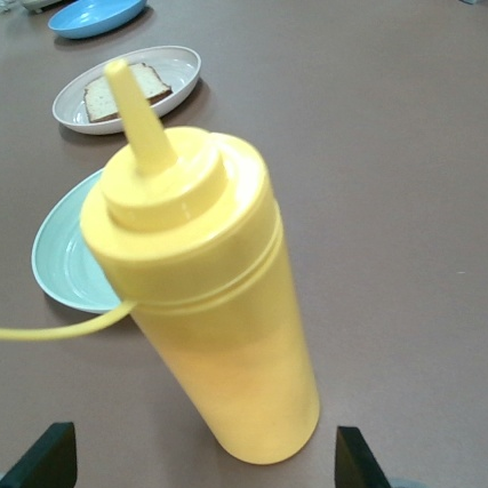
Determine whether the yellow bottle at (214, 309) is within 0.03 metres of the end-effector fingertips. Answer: no
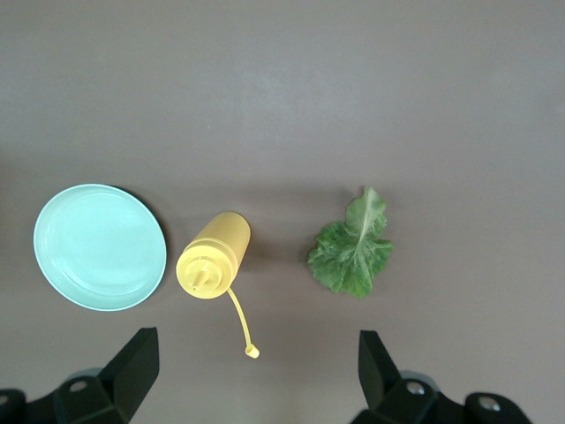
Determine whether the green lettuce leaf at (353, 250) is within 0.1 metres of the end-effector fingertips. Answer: no
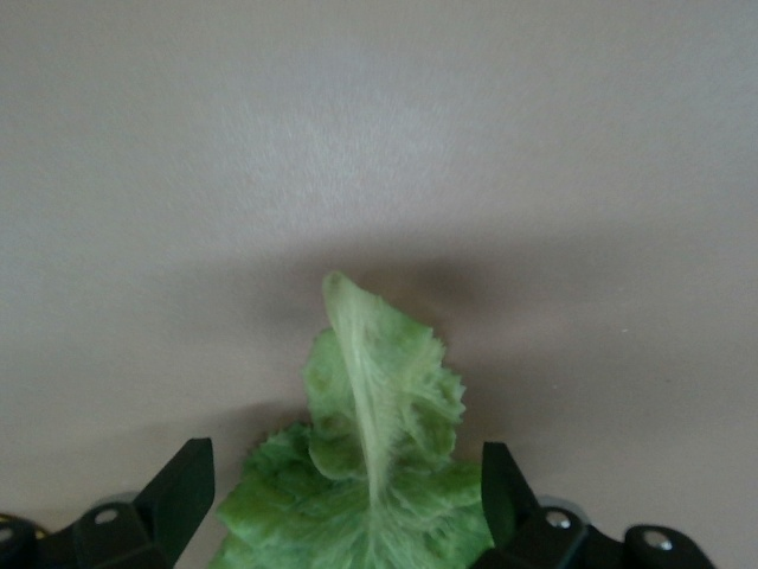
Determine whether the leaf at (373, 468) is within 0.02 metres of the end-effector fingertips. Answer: yes
